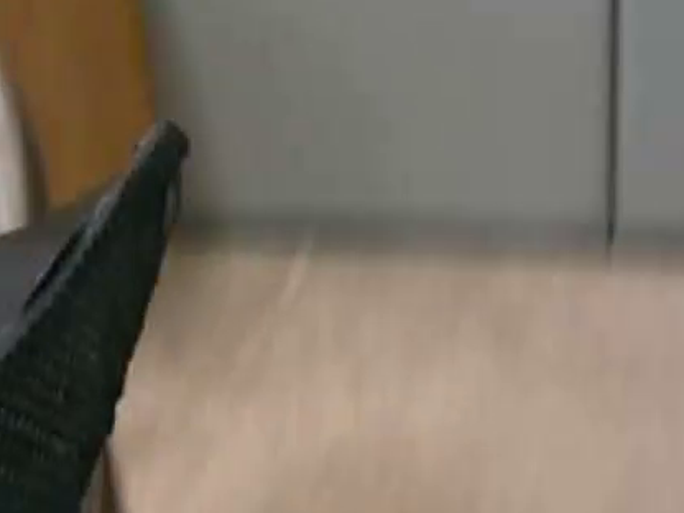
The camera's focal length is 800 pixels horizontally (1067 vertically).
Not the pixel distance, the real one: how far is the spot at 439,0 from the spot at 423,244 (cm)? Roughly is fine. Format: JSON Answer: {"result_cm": 22}
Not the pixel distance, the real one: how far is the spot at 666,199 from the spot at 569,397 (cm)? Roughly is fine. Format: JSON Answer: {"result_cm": 25}
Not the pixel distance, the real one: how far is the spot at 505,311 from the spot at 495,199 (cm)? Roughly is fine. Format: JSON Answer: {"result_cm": 12}
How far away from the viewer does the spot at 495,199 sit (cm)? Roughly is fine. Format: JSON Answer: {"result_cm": 90}
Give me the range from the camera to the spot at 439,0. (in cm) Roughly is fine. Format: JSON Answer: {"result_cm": 84}
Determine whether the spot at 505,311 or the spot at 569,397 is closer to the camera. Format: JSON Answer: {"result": "spot at 569,397"}
